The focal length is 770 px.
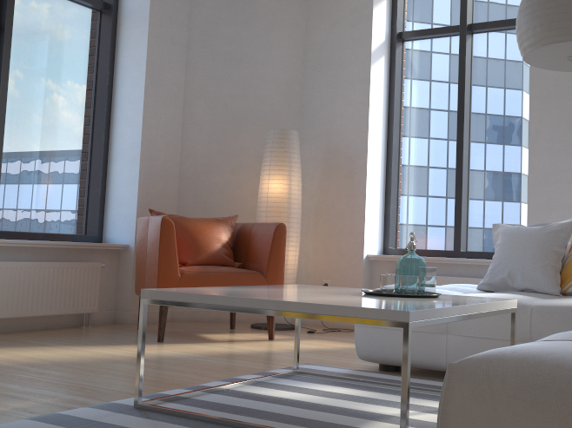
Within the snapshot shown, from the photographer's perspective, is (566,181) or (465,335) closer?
(465,335)

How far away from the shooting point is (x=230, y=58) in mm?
6420

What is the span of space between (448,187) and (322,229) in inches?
42.6

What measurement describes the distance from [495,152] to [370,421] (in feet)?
12.3

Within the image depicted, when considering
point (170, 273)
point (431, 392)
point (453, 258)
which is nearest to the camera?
point (431, 392)

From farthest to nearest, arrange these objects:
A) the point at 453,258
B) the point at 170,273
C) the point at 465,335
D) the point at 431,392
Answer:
1. the point at 453,258
2. the point at 170,273
3. the point at 465,335
4. the point at 431,392

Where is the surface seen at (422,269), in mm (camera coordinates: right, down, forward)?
(556, 226, 3117)

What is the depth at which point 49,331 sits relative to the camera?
5309mm

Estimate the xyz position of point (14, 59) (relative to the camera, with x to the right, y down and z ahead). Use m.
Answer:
(-1.92, -1.10, 5.54)

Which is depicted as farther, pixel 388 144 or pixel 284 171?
pixel 388 144

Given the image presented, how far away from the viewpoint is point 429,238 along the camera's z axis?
630 centimetres

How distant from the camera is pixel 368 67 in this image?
20.3 ft

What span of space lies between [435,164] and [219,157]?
5.87 ft

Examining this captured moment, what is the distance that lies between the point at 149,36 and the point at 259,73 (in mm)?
982

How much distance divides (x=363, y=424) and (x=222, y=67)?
425cm

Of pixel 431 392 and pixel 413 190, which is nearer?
pixel 431 392

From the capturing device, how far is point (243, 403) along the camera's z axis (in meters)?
3.04

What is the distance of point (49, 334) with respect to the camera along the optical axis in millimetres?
5117

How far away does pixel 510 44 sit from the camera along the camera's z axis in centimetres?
602

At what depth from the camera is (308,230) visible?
21.0 feet

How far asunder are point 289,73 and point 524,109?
6.45 feet

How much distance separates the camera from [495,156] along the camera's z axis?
604cm

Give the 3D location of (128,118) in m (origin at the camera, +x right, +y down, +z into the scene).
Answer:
(-1.22, -0.74, 6.03)
